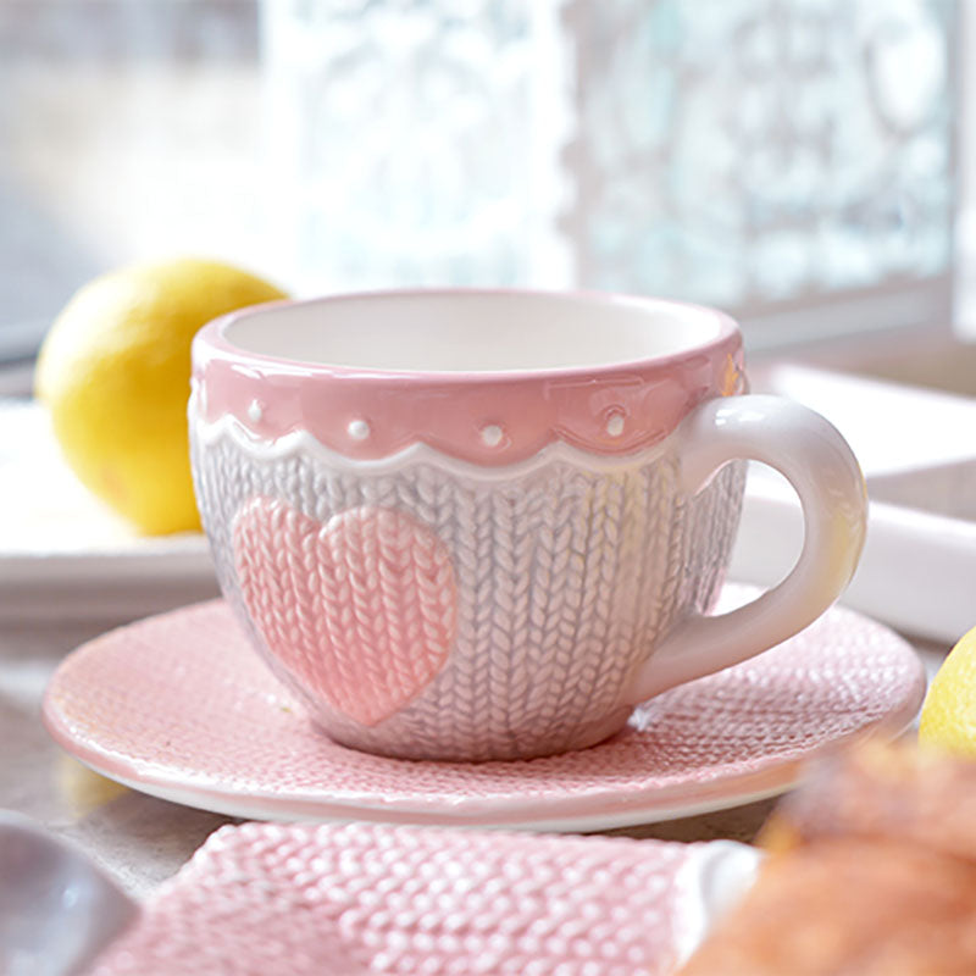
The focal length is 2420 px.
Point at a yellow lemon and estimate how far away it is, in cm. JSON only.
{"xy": [137, 381], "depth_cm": 57.4}
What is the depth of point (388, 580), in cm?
42.2
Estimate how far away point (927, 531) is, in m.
0.511
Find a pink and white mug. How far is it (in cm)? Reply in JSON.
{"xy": [497, 510], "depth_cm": 42.0}
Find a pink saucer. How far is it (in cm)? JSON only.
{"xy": [636, 776], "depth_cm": 42.6}
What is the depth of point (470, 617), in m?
0.425
